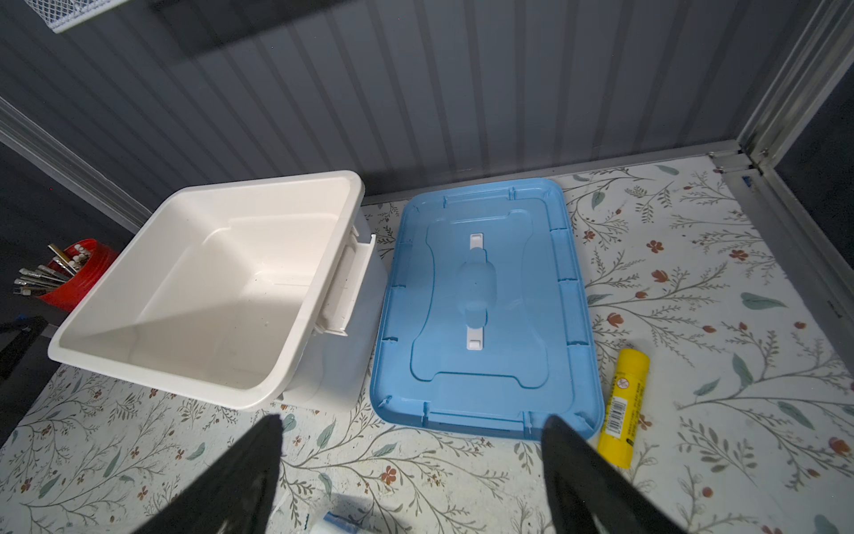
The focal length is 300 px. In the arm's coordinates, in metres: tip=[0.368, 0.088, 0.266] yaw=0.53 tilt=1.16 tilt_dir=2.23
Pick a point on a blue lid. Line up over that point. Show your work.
Blue lid: pixel (485, 277)
Going straight down, the gripper lands at: (482, 488)
Gap right in the picture ≈ 0.038 m
Gap up in the picture ≈ 0.214 m
Picture right, in the arm's axes = (cos(yaw), sin(yaw)) = (cos(0.53), sin(0.53)) = (0.863, 0.506)
Picture up, in the arm's axes = (-sin(yaw), cos(yaw)) = (-0.506, 0.863)
Move = gap right · picture right + gap up · picture up = 0.038 · (0.863, 0.506) + 0.214 · (-0.506, 0.863) = (-0.075, 0.204) m
Target = tip + move = (0.368, 0.088) + (-0.075, 0.204) = (0.293, 0.292) m
Length of the move = √((-0.075)² + 0.204²) = 0.217 m
Lined up before the move (within 0.02 m)? 0.217 ≥ 0.02, so no
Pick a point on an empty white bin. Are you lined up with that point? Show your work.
Empty white bin: pixel (323, 185)
Going straight down, the gripper lands at: (482, 488)
Gap right in the picture ≈ -0.126 m
Gap up in the picture ≈ 0.263 m
Picture right, in the arm's axes = (cos(yaw), sin(yaw)) = (cos(0.53), sin(0.53)) = (0.863, 0.506)
Picture up, in the arm's axes = (-sin(yaw), cos(yaw)) = (-0.506, 0.863)
Move = gap right · picture right + gap up · picture up = -0.126 · (0.863, 0.506) + 0.263 · (-0.506, 0.863) = (-0.242, 0.163) m
Target = tip + move = (0.368, 0.088) + (-0.242, 0.163) = (0.126, 0.251) m
Length of the move = √((-0.242)² + 0.163²) = 0.292 m
Lined up (within 0.02 m)? 0.292 ≥ 0.02, so no
